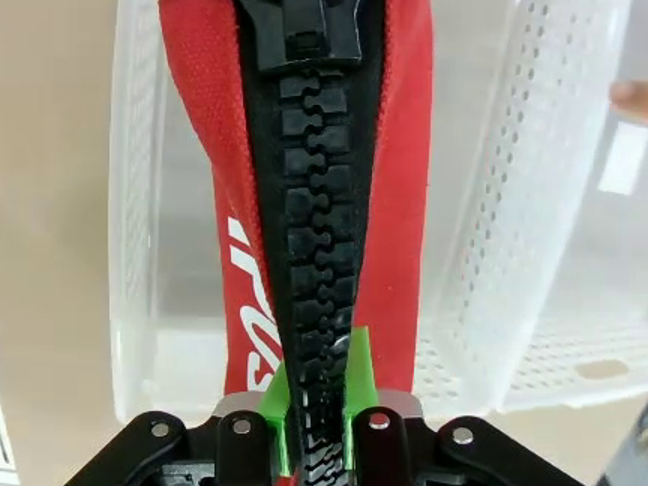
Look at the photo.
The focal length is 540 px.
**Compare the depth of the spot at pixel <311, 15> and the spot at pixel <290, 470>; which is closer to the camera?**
spot at pixel <311, 15>

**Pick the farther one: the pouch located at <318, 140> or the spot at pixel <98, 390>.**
spot at pixel <98, 390>

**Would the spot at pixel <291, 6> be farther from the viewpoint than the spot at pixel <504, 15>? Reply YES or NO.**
NO

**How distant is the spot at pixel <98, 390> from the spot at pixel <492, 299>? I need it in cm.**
25.6

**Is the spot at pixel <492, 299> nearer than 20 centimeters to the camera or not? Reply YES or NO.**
NO

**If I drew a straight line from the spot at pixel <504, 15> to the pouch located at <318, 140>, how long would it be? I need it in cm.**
23.0

